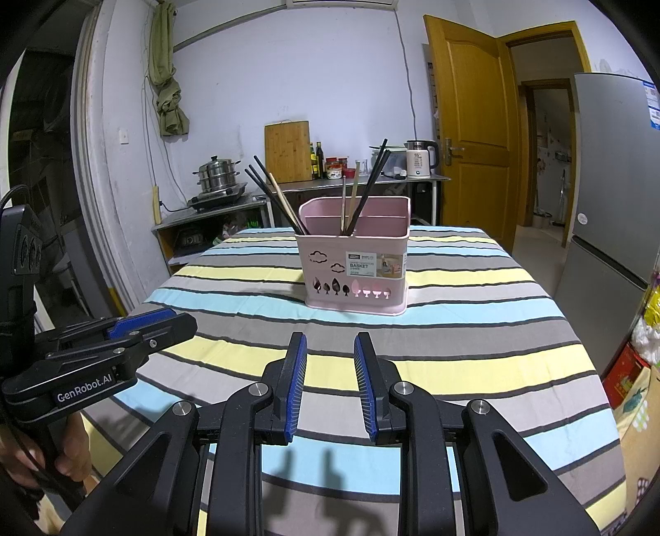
Prompt: From the camera's point of view, is the point at column 397, row 267 or the point at column 479, row 118 farther away?
A) the point at column 397, row 267
B) the point at column 479, row 118
Response: B)

Prompt: What's the camera depth reading for the point at column 333, row 317?
A) 0.595 m
B) 0.194 m
C) 0.340 m
Response: C)

Prompt: Which one is farther, camera-wise: the point at column 488, row 229 or the point at column 292, row 416?
A) the point at column 488, row 229
B) the point at column 292, row 416
Response: A)

Prompt: How far off is the point at column 537, row 333 from whoever took this picture?
A) 0.116 m
B) 0.028 m
C) 0.237 m
D) 0.057 m
Response: C)

Prompt: How much is the distance from the point at column 479, row 118 to the point at column 537, row 333?
A) 1.760 m
B) 3.501 m
C) 13.862 m
D) 6.967 m
Response: A)

